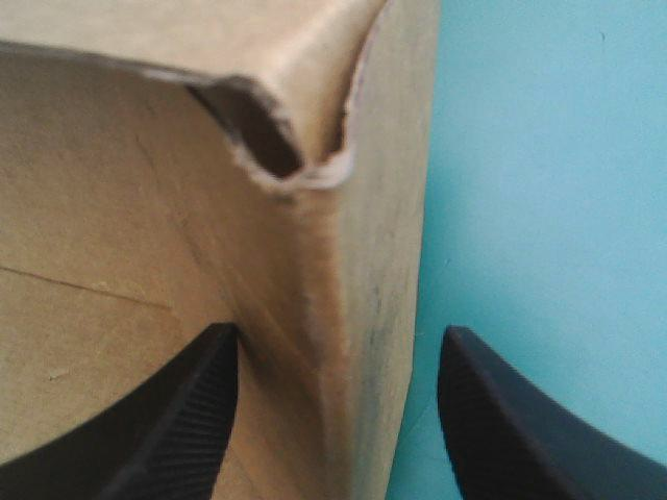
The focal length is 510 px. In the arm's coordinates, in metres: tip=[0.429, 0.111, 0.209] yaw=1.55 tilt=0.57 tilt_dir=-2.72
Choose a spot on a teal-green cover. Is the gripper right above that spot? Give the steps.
Teal-green cover: pixel (545, 254)
Where the gripper would land: (403, 333)
Gap right in the picture: about 0.062 m
Gap up in the picture: about 0.036 m
Picture right, in the arm's axes = (cos(yaw), sin(yaw)) = (cos(1.55), sin(1.55)) = (0.021, 1.000)
Picture up, in the arm's axes = (-sin(yaw), cos(yaw)) = (-1.000, 0.021)
Move = gap right * picture right + gap up * picture up = 0.062 * (0.021, 1.000) + 0.036 * (-1.000, 0.021) = (-0.035, 0.063) m
Goal = tip + move = (0.429, 0.111) + (-0.035, 0.063) = (0.394, 0.174) m
Length of the move = sqrt((-0.035)^2 + 0.063^2) = 0.072 m
Lined up (within 0.02 m)? 0.072 >= 0.02, so no
